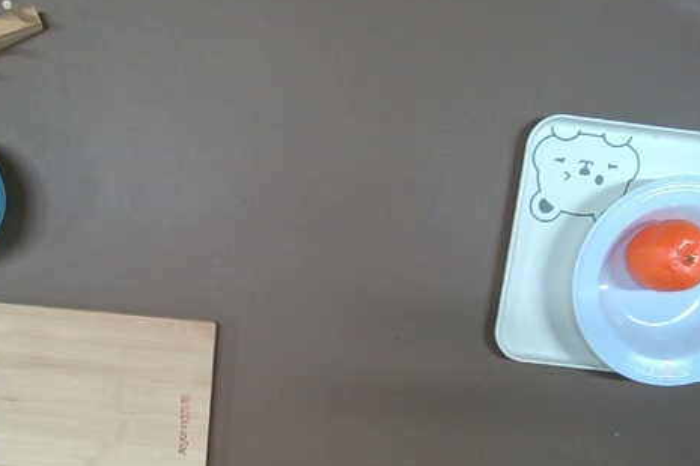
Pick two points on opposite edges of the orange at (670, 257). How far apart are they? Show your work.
Actual size ≈ 7.1 cm
Edge pixels: (670, 220), (670, 290)
Size in the image = 290 - 220 = 70 px
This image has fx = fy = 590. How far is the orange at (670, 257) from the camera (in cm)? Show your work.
Distance from the camera = focal length * actual size / size in the image = 590 * 7.1 / 70 = 59.8 cm
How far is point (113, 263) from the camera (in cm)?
63.8
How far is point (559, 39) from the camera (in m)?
0.603
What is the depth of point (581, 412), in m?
0.656
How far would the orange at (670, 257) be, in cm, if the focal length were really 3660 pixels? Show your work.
Distance from the camera = focal length * actual size / size in the image = 3660 * 7.1 / 70 = 371.2 cm
